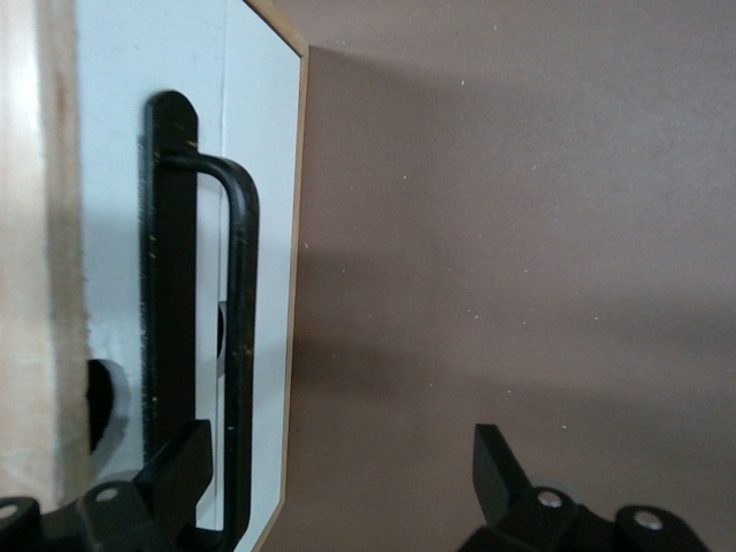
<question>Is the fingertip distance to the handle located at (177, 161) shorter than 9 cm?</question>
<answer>No</answer>
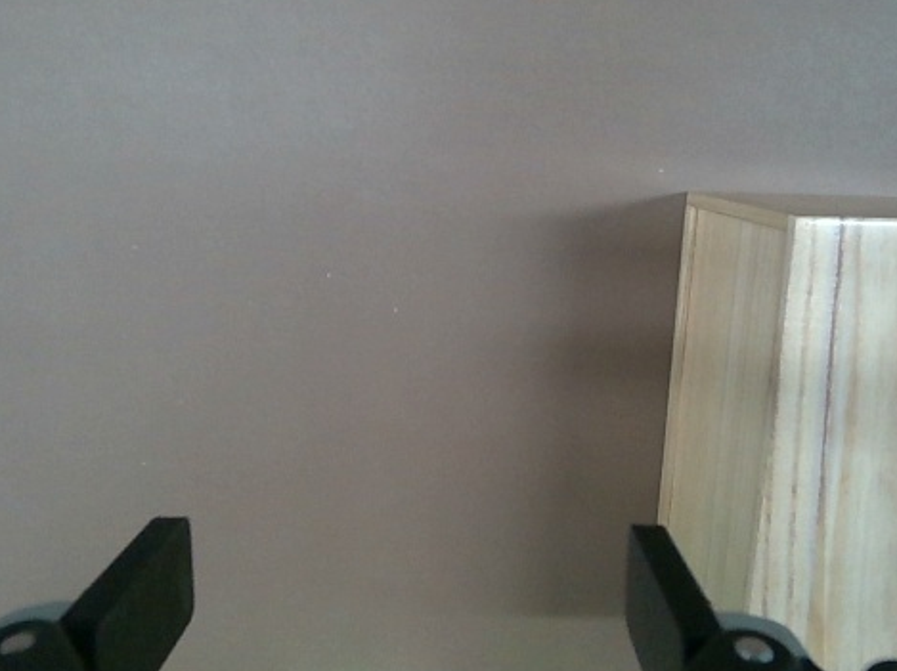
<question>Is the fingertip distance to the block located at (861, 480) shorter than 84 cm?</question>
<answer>Yes</answer>
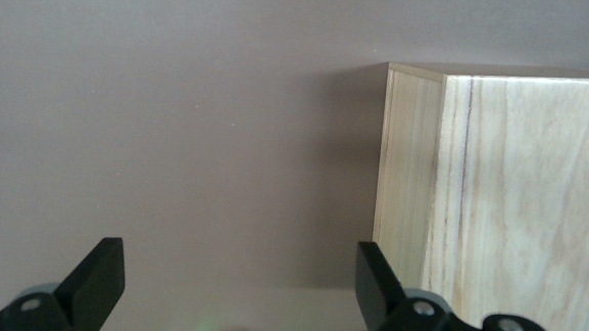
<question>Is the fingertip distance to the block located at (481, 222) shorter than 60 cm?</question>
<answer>Yes</answer>
